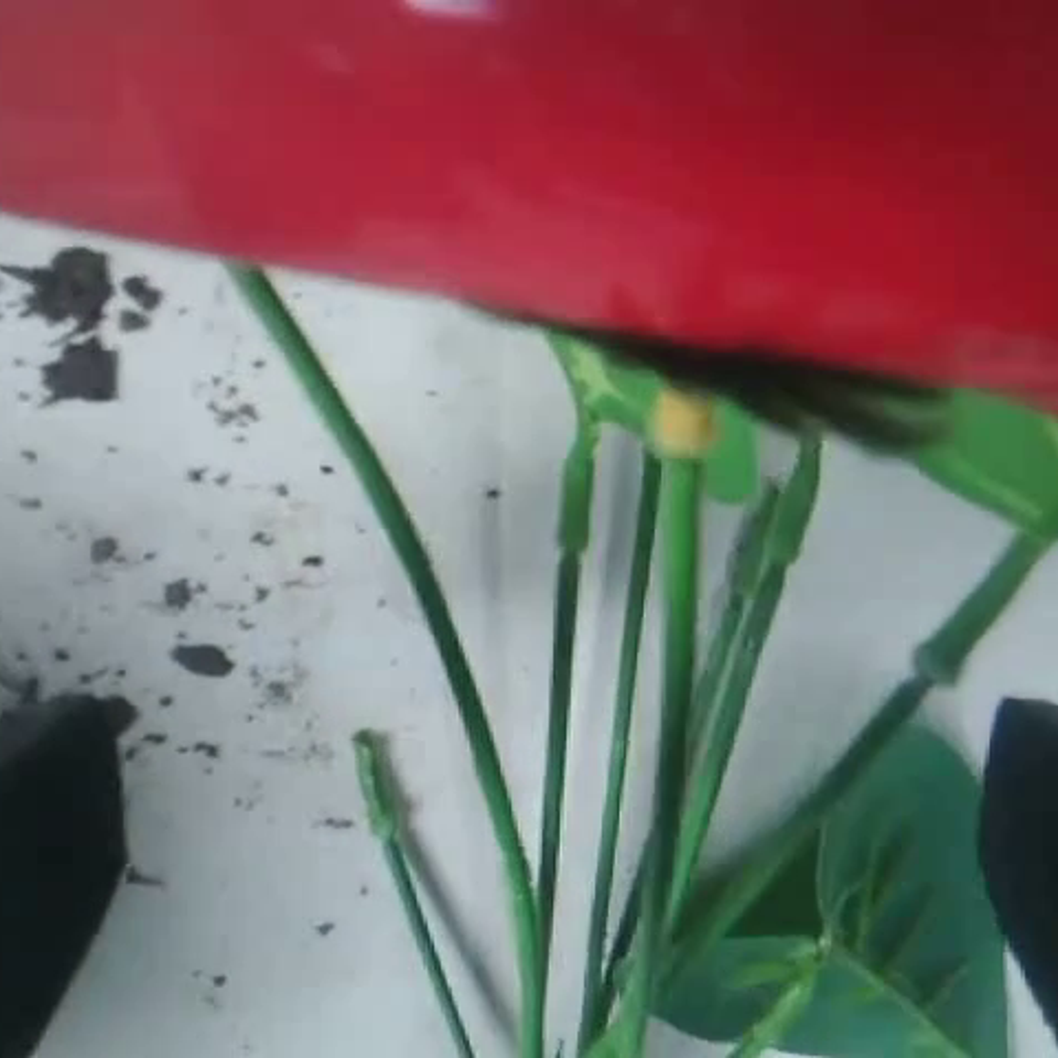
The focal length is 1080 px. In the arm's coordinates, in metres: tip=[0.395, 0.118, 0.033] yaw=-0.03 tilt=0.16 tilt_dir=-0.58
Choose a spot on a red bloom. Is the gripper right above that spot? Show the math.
Red bloom: at (633, 155)
Spot straight below the gripper: (508, 538)
Gap right in the picture ~ -0.005 m (measured parallel to the ground, though from here the point appears right of the landing spot)
Gap up in the picture ~ 0.072 m
Picture right, in the arm's axes = (cos(yaw), sin(yaw)) = (cos(-0.03), sin(-0.03)) = (1.000, -0.030)
Picture up, in the arm's axes = (-sin(yaw), cos(yaw)) = (0.030, 1.000)
Move = gap right * picture right + gap up * picture up = -0.005 * (1.000, -0.030) + 0.072 * (0.030, 1.000) = (-0.003, 0.072) m
New position = tip + move = (0.395, 0.118) + (-0.003, 0.072) = (0.392, 0.190) m
Length of the move = sqrt((-0.003)**2 + 0.072**2) = 0.072 m
Lined up (within 0.02 m)? 0.072 >= 0.02, so no
